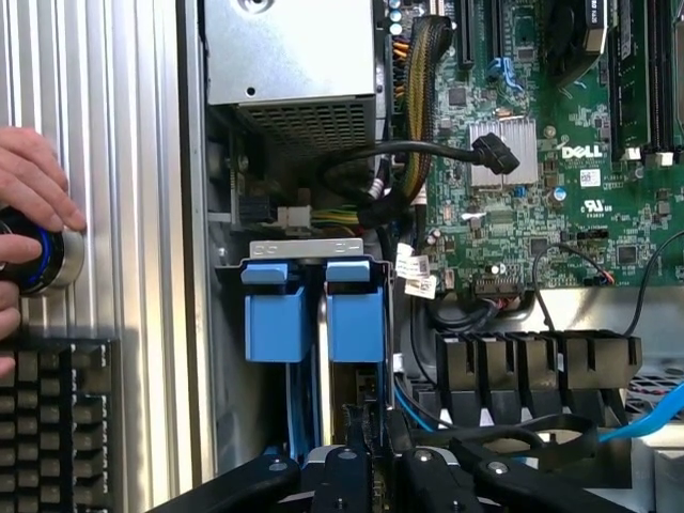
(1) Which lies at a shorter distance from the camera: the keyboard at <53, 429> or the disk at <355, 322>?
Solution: It looks like the disk is nearer.
